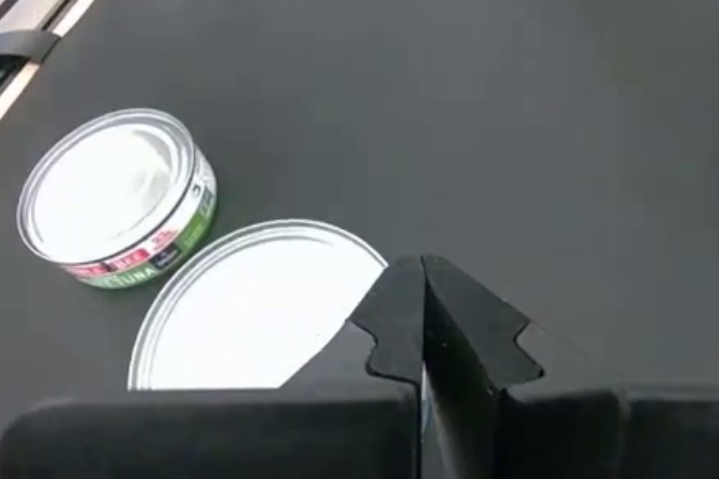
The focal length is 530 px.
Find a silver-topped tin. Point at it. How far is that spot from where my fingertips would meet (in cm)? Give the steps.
Where the fingertips would meet: at (421, 277), depth ≈ 10.9 cm
Silver-topped tin: at (122, 189), depth ≈ 24.2 cm
Forward = object depth - fingertip depth = 24.2 - 10.9 = 13.3 cm
Right of the fingertips ≈ -12.4 cm
Down from the fingertips ≈ -1.8 cm
Straight-line distance = √(forward² + right² + down²) = √(13.3² + (-12.4)² + (-1.8)²) = 18.3 cm
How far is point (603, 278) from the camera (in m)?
0.214
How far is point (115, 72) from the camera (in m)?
0.341
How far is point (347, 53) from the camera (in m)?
0.314
